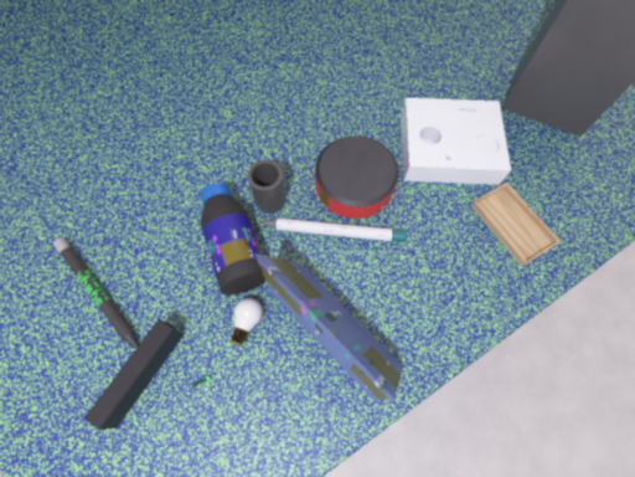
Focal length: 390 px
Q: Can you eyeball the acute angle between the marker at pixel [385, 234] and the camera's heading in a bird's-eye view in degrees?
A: 84 deg
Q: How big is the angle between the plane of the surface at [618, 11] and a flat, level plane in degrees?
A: 90 deg
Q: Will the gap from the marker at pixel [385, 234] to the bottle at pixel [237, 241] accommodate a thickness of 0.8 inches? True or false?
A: false
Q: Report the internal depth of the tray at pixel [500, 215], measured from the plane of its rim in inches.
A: 0.3 inches
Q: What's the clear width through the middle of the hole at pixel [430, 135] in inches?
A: 0.9 inches
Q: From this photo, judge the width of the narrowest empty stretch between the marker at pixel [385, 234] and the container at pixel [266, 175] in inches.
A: 0.4 inches
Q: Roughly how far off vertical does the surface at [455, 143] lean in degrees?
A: 90 deg
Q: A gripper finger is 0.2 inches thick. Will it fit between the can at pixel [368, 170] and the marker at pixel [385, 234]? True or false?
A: true
